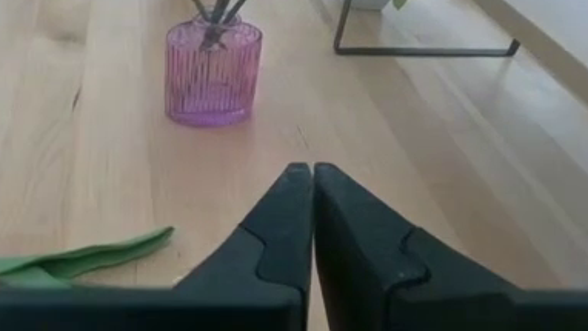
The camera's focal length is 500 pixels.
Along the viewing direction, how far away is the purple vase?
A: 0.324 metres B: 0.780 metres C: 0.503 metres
A: 0.324 metres
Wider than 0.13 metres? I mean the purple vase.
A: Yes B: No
B: No
